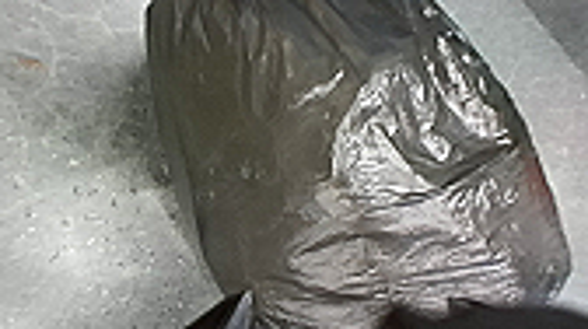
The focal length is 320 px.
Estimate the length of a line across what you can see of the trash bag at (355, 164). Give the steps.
Actual span ≈ 21.6 cm
Edges: (187, 164), (537, 164)
Span in pixels = 537 − 187 = 350 px
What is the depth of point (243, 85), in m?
0.167
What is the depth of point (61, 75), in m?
0.272
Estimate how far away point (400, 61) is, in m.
0.163
